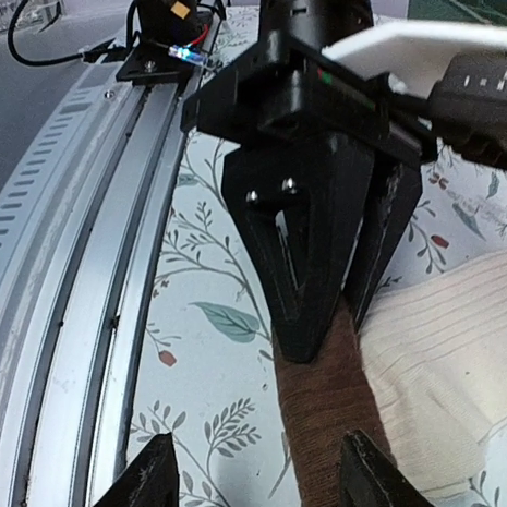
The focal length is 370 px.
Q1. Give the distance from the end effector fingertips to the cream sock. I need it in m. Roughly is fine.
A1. approx. 0.11 metres

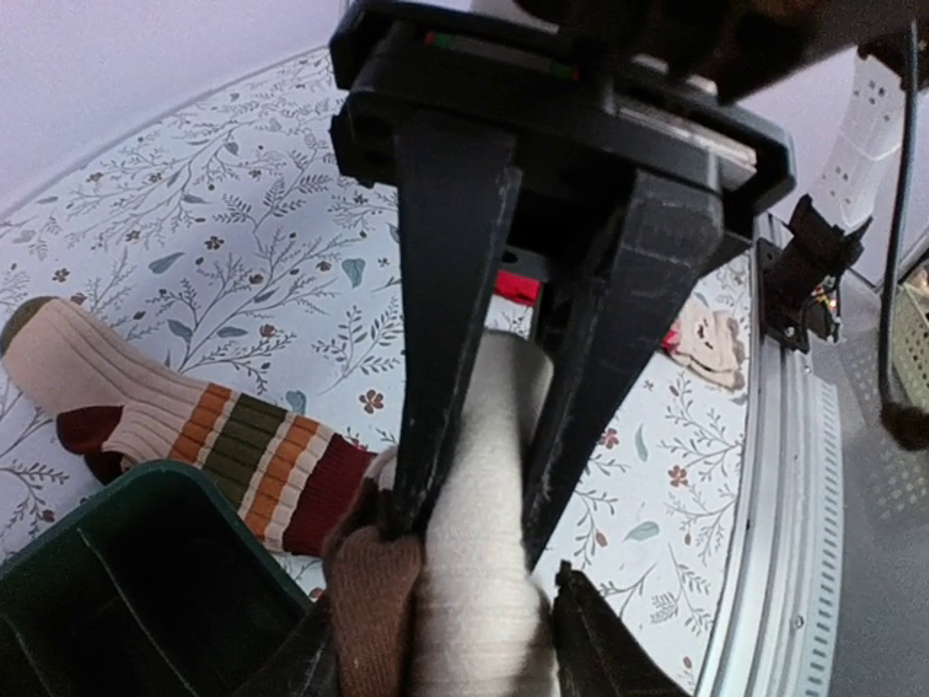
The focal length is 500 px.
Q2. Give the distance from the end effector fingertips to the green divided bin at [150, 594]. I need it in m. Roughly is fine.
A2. approx. 0.21 metres

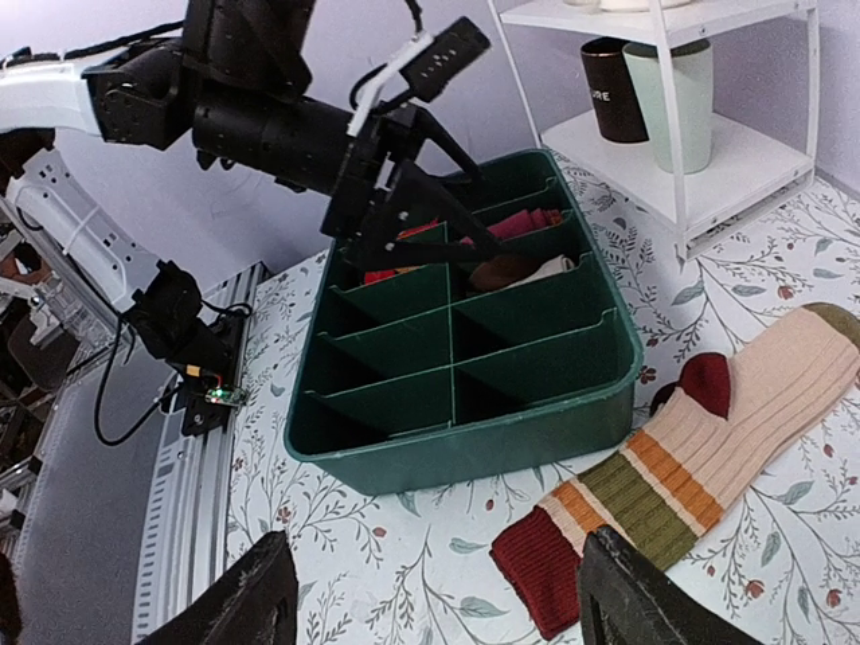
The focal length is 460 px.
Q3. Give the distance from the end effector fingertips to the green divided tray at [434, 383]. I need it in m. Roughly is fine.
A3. approx. 0.23 metres

